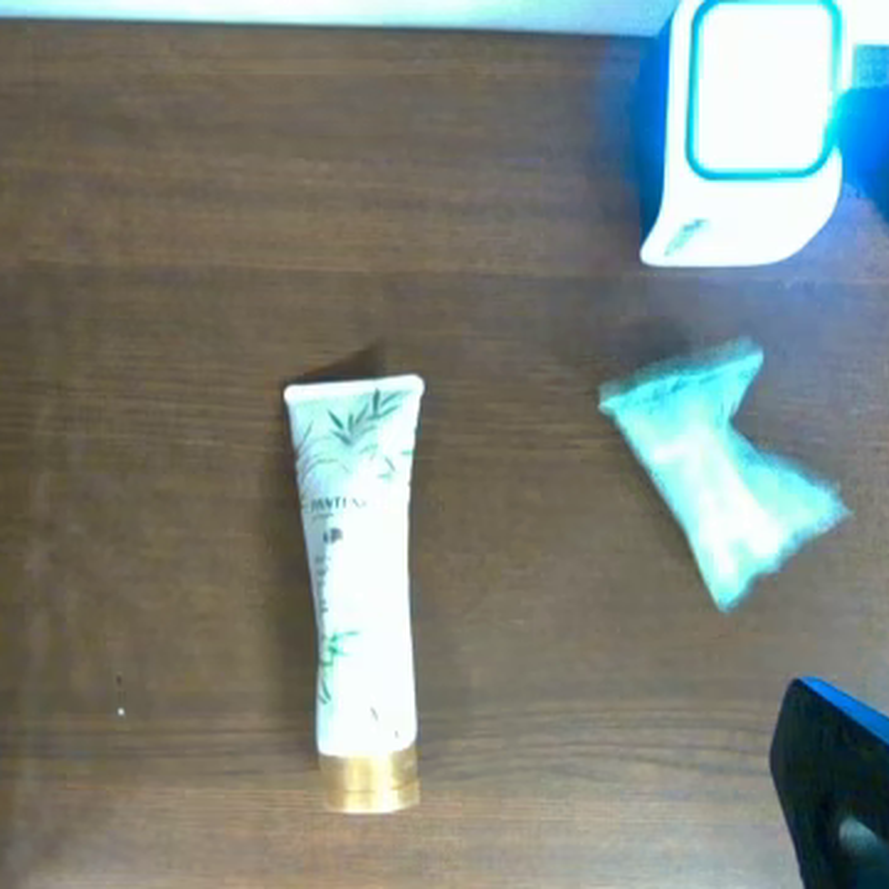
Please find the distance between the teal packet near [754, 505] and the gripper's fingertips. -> approx 397 millimeters
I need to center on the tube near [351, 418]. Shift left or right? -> Easy: left.
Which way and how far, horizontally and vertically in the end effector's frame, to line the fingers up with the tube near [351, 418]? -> Aligning the claw with the tube near [351, 418] in the gripper frame takes 18 millimeters to the left and 97 millimeters down.
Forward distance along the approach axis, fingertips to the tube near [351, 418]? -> Close to 306 millimeters.
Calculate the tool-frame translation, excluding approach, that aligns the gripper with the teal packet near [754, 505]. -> Move 201 millimeters to the right and 149 millimeters down.
